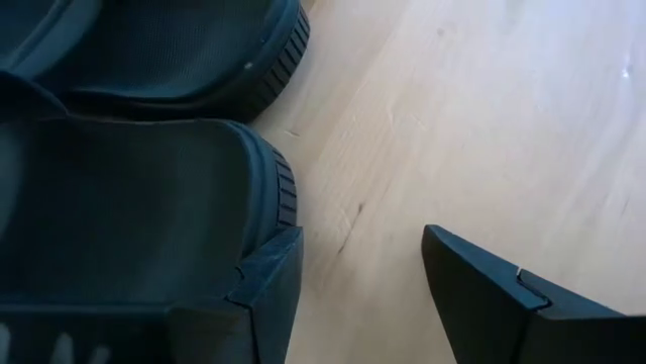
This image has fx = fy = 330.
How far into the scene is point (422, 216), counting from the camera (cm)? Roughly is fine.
Roughly 10 centimetres
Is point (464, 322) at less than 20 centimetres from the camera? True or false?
True
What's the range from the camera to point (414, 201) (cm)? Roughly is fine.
Roughly 10 centimetres
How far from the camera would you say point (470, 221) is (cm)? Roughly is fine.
Roughly 10 centimetres
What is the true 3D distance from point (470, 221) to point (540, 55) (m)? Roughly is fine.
Roughly 0.06 metres
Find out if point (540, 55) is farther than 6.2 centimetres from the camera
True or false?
True
